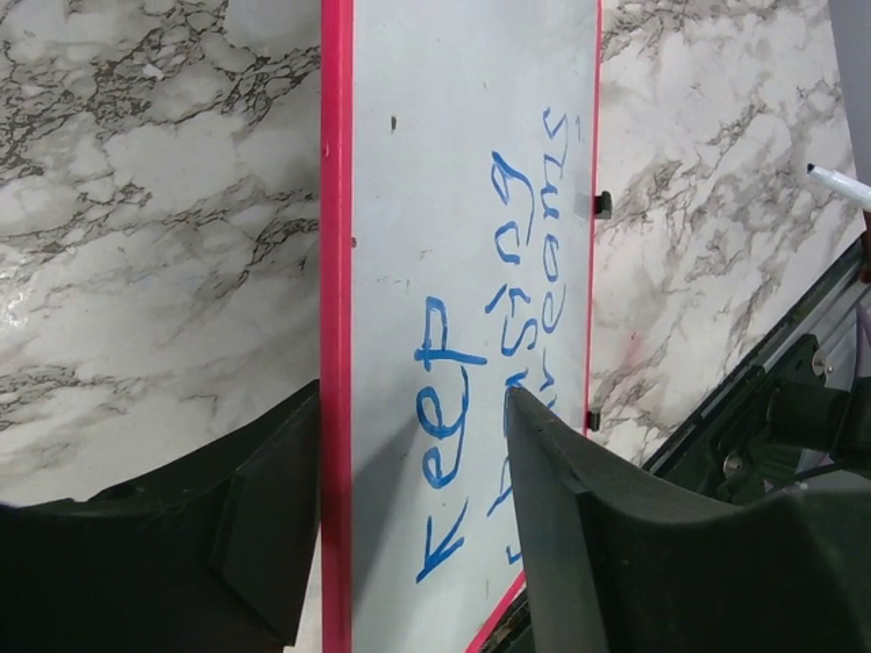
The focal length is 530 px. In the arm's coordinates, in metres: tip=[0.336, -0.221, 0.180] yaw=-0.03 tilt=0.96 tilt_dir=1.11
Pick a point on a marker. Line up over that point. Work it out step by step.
Marker: pixel (841, 184)
Going straight down, the gripper lands at: (407, 397)
Error right in the picture ≈ 0.216 m
Error up in the picture ≈ 0.085 m
Picture right, in the arm's axes = (cos(yaw), sin(yaw)) = (cos(-0.03), sin(-0.03)) = (1.000, -0.030)
Picture up, in the arm's axes = (-sin(yaw), cos(yaw)) = (0.030, 1.000)
Move = error right × picture right + error up × picture up = 0.216 × (1.000, -0.030) + 0.085 × (0.030, 1.000) = (0.219, 0.079) m
Goal = tip + move = (0.336, -0.221) + (0.219, 0.079) = (0.555, -0.142) m
Distance to move = √(0.219² + 0.079²) = 0.233 m
Lined up to begin with (within 0.02 m)? 0.233 ≥ 0.02, so no
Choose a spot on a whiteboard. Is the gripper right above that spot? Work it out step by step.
Whiteboard: pixel (470, 114)
Going straight down, the gripper lands at: (407, 397)
Error right in the picture ≈ 0.034 m
Error up in the picture ≈ 0.093 m
Picture right, in the arm's axes = (cos(yaw), sin(yaw)) = (cos(-0.03), sin(-0.03)) = (1.000, -0.030)
Picture up, in the arm's axes = (-sin(yaw), cos(yaw)) = (0.030, 1.000)
Move = error right × picture right + error up × picture up = 0.034 × (1.000, -0.030) + 0.093 × (0.030, 1.000) = (0.037, 0.092) m
Goal = tip + move = (0.336, -0.221) + (0.037, 0.092) = (0.373, -0.129) m
Distance to move = √(0.037² + 0.092²) = 0.099 m
Lined up (within 0.02 m)? 0.099 ≥ 0.02, so no
